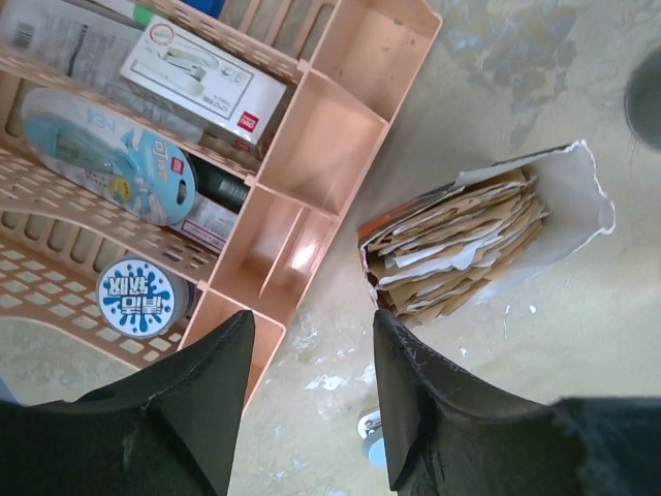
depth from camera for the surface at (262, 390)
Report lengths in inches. 15.1 in from the camera.
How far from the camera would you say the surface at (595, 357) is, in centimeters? 35.8 cm or so.
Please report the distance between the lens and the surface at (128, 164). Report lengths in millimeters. 328 mm, roughly.
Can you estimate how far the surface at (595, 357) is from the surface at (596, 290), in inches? That's roughly 2.4 in.
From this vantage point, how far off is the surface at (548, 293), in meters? Approximately 0.352 m.
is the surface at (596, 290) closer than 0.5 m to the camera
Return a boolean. true
